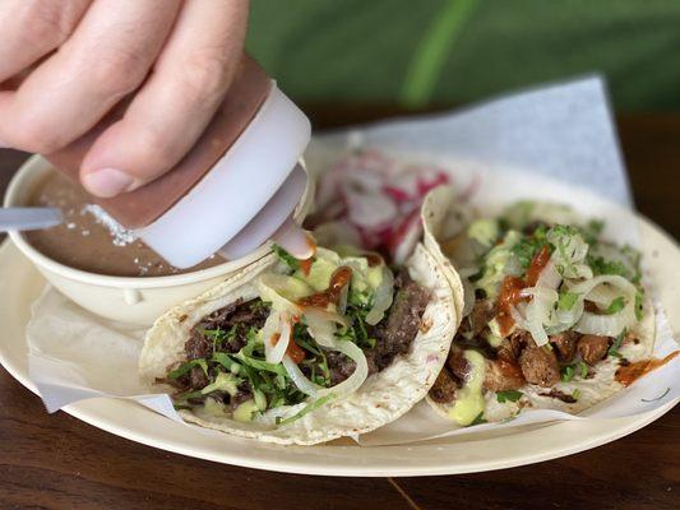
The white bottle cap — real length?
Answer: Roughly 6.5 centimetres at its longest.
What's the camera's distance to the white bottle cap?
Answer: Depth: 42.2 centimetres.
What's the depth of the folded tortilla at (333, 413) in this frame?
Answer: Roughly 49.3 centimetres from the viewpoint.
